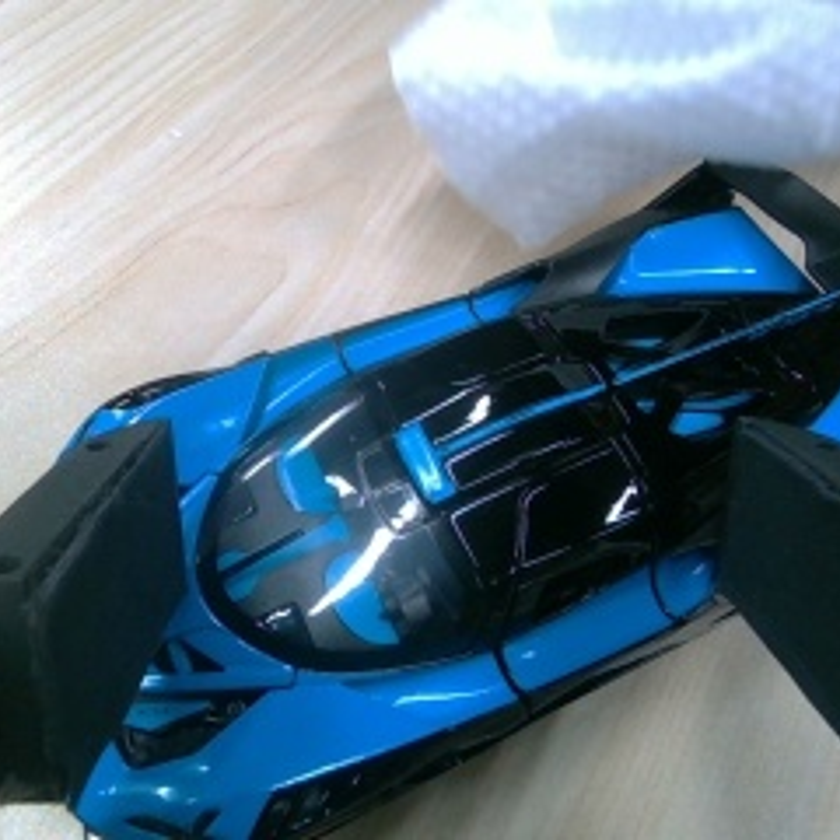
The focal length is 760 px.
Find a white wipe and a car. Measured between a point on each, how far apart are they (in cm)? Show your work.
White wipe: pixel (572, 96), depth: about 12.4 cm
Car: pixel (453, 467), depth: about 9.9 cm
Gap in the image plane: about 6.3 cm
Depth gap = 12.4 - 9.9 = 2.5 cm
Distance = sqrt(gap in the image plane^2 + depth gap^2) = sqrt(6.3^2 + 2.5^2) = 6.8 cm
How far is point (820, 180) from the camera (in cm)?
18.2
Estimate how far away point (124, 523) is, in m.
0.071
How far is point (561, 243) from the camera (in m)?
0.168
